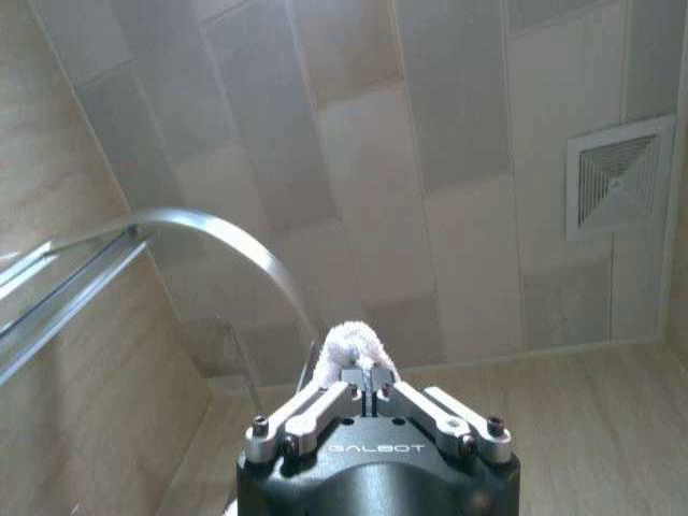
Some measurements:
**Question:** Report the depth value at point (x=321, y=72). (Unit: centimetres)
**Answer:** 99.1 cm or so.

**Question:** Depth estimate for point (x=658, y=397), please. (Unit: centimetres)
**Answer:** About 103.8 cm from the camera.

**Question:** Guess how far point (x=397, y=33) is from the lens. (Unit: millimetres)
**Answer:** I'd say 923 mm.

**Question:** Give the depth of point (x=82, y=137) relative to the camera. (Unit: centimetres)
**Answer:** 117.1 cm from the camera.

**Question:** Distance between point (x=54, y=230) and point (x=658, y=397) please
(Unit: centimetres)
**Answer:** approx 187.2 cm

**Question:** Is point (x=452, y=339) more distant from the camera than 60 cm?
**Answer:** Yes

